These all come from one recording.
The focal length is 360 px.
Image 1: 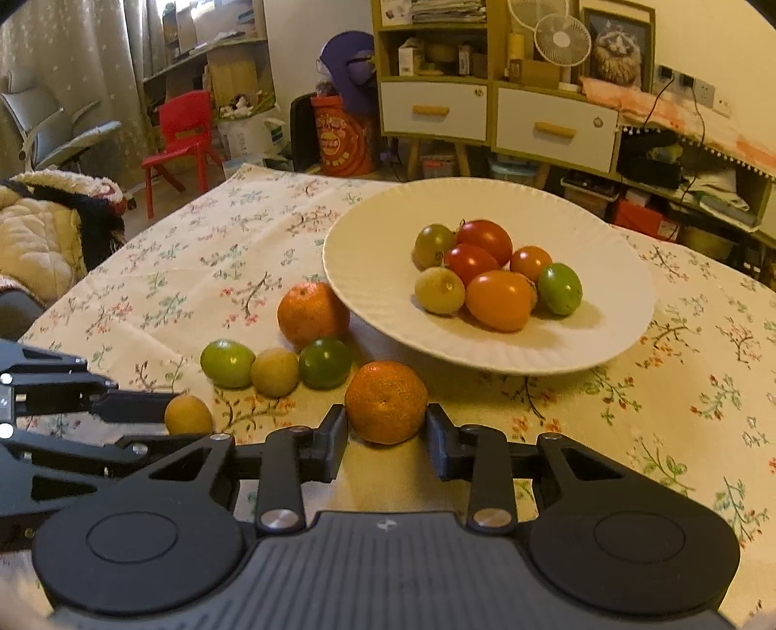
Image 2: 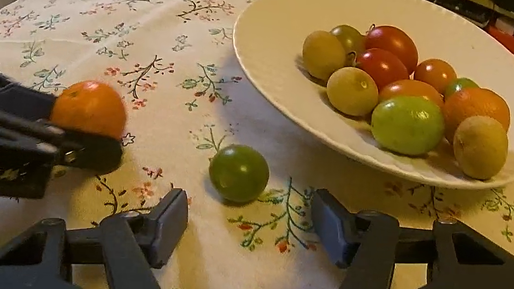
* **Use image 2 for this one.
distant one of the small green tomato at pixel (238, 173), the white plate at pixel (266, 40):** white plate
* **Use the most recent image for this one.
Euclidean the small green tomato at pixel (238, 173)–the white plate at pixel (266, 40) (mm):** 95
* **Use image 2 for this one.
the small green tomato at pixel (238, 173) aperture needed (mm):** 26
